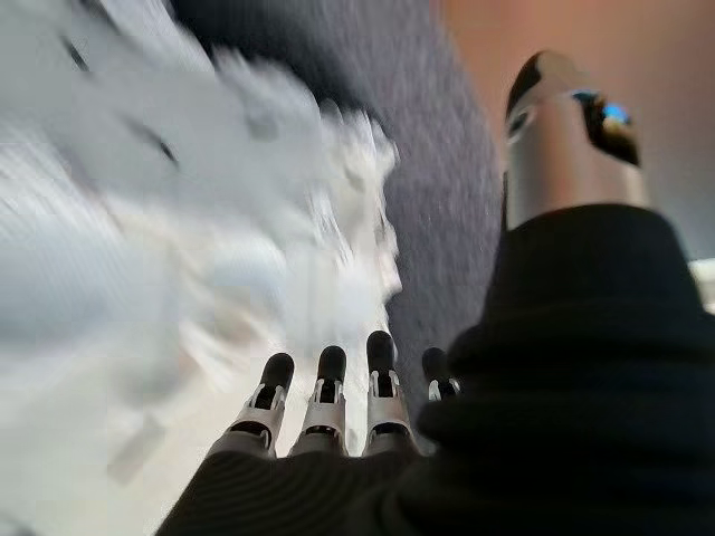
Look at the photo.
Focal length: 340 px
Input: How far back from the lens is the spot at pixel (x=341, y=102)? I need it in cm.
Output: I'd say 36.5 centimetres.
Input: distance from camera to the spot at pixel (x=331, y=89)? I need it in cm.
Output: Its depth is about 35.4 centimetres.
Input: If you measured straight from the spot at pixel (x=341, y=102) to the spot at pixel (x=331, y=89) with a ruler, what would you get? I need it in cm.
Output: Approximately 1.6 centimetres.
